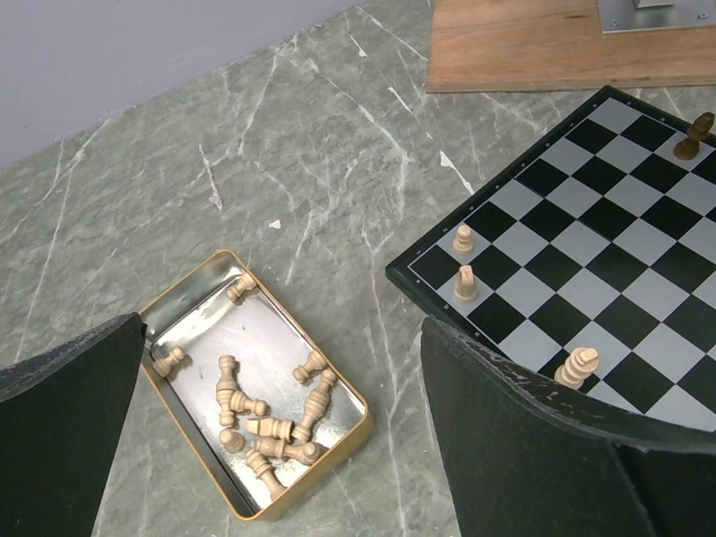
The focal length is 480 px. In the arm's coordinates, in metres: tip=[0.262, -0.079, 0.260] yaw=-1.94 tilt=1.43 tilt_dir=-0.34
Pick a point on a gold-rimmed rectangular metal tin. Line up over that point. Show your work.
Gold-rimmed rectangular metal tin: pixel (246, 329)
Where the gripper would land: (362, 465)
Gap right in the image ≈ -0.095 m
Gap up in the image ≈ 0.116 m
Image right, in the arm's axes = (cos(yaw), sin(yaw)) = (cos(-1.94), sin(-1.94)) = (-0.361, -0.933)
Image up, in the arm's axes = (-sin(yaw), cos(yaw)) = (0.933, -0.361)
Move = gap right × image right + gap up × image up = -0.095 × (-0.361, -0.933) + 0.116 × (0.933, -0.361) = (0.143, 0.047) m
Target = tip + move = (0.262, -0.079) + (0.143, 0.047) = (0.405, -0.032) m
Distance to move = √(0.143² + 0.047²) = 0.151 m
Already lined up (within 0.02 m)? 0.151 ≥ 0.02, so no
